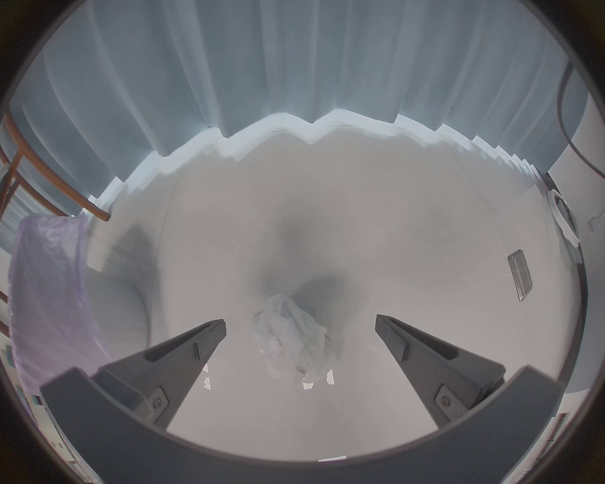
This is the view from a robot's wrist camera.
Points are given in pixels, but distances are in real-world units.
<question>Please give distance of the spot at pixel (434, 218) from the spot at pixel (216, 309). No need to be exact.</question>
<answer>17 inches</answer>
<question>In three-dimensional space, how far apart are the spot at pixel (199, 125) and the spot at pixel (389, 202)? No need to be exact.</question>
<answer>21 inches</answer>
<question>Looking at this photo, is the spot at pixel (216, 309) or the spot at pixel (199, 125) farther from where the picture was taken?</question>
<answer>the spot at pixel (199, 125)</answer>
<question>camera to the spot at pixel (351, 251) distance pls
No need to be exact.</question>
<answer>10 inches</answer>
<question>Estimate how far from the lens the spot at pixel (337, 381) is. No need to be exact.</question>
<answer>7 inches</answer>
<question>From this vantage point, how far off is the spot at pixel (434, 218)? No need to be exact.</question>
<answer>11 inches</answer>
